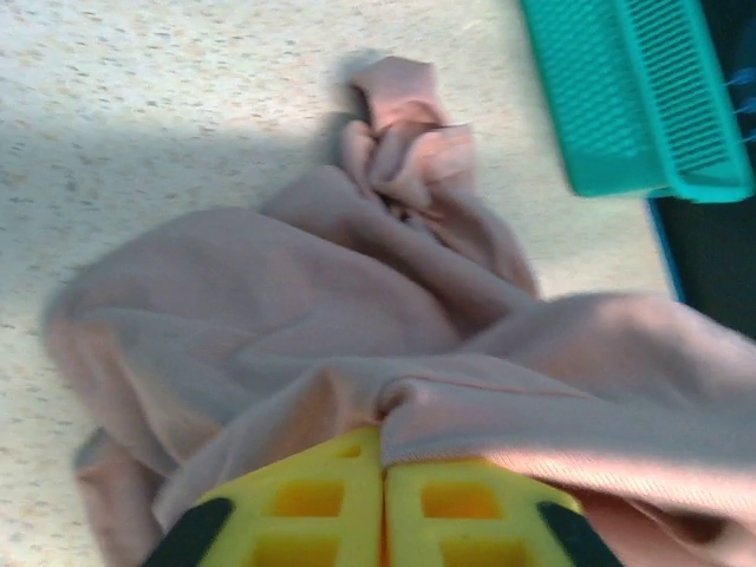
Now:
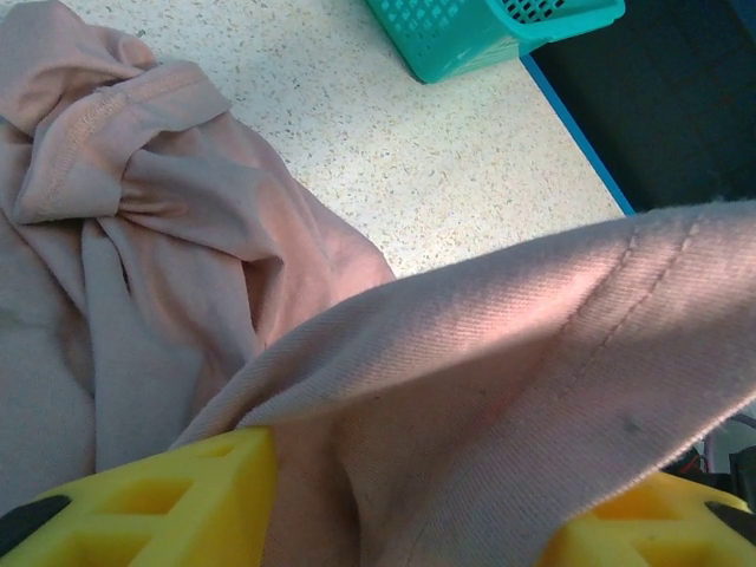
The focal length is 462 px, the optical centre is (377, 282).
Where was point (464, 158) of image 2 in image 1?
[589, 265]
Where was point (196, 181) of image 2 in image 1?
[470, 221]
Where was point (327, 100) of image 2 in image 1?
[512, 185]
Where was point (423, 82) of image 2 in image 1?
[578, 193]
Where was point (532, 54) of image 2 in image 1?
[656, 201]
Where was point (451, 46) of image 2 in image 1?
[615, 178]
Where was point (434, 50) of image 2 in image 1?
[598, 175]
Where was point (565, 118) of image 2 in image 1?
[665, 260]
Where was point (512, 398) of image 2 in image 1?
moved
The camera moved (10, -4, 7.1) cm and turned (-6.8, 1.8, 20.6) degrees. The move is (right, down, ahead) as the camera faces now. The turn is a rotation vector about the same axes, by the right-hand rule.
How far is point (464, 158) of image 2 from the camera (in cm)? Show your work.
Match in image 1: (589, 265)
Lens distortion: small
With the camera's turn undone = (589, 265) rotated by (6.8, -1.8, -20.6) degrees = (547, 139)
Parallax in x = 547 - 464 = 83 px
Pixels from centre = 547 - 377 = 170 px
Depth = (focal length * move right - pixels from centre * move ahead) / parallax = (462 * 10 - 170 * 7.1) / 83 = (4620 - 1207) / 83 = 3413 / 83 = 41.1 cm
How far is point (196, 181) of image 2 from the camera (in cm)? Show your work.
Match in image 1: (470, 221)
Lens distortion: small
With the camera's turn undone = (470, 221) rotated by (6.8, -1.8, -20.6) degrees = (420, 138)
Parallax in x = 420 - 196 = 224 px
Pixels from centre = 420 - 377 = 43 px
Depth = (focal length * move right - pixels from centre * move ahead) / parallax = (462 * 10 - 43 * 7.1) / 224 = (4620 - 305.3) / 224 = 4314.7 / 224 = 19.3 cm
